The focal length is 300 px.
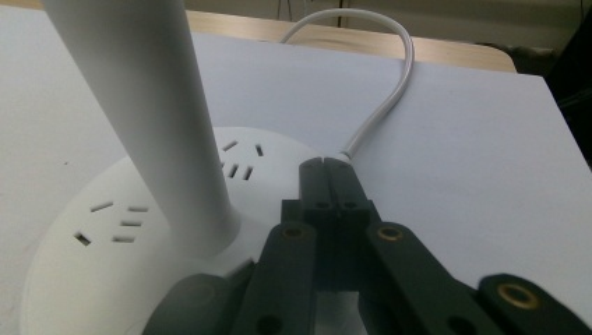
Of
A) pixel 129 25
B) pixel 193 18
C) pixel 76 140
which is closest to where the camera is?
pixel 129 25

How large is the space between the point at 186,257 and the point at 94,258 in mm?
31

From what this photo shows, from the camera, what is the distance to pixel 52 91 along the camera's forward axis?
22.3 cm

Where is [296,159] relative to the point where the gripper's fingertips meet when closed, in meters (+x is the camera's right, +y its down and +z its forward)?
(-0.008, -0.009, 0.002)

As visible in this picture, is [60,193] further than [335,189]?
Yes

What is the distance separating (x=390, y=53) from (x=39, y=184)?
0.291 m

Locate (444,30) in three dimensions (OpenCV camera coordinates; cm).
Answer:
(58.8, -54.0, 118.8)

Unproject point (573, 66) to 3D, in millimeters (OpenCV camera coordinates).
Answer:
(929, -338, 1010)

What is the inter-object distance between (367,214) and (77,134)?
0.632ft

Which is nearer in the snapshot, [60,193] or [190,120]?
[190,120]

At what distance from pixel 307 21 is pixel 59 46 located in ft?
0.769

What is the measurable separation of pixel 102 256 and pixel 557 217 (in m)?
0.196

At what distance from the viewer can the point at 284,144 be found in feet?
0.447

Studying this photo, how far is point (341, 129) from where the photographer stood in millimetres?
190

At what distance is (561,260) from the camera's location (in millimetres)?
131

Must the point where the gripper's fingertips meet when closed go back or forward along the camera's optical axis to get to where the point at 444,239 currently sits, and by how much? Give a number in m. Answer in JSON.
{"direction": "forward", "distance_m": 0.025}

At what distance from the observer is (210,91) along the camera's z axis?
22.2cm

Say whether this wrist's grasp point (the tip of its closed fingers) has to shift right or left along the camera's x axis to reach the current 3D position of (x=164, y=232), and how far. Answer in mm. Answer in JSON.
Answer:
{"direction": "left", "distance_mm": 55}

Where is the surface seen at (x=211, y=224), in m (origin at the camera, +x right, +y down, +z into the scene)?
(-0.025, 0.017, 0.092)

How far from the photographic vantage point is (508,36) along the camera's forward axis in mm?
1155

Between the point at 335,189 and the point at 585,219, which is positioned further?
the point at 585,219

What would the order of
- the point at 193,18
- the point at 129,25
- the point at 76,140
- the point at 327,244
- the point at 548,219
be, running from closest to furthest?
the point at 129,25, the point at 327,244, the point at 548,219, the point at 76,140, the point at 193,18

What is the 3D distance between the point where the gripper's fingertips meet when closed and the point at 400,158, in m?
0.080

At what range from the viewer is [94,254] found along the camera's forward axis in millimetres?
100

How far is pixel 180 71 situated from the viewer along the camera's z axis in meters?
0.060

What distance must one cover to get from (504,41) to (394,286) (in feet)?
4.799

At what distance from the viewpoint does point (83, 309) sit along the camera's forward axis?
88mm
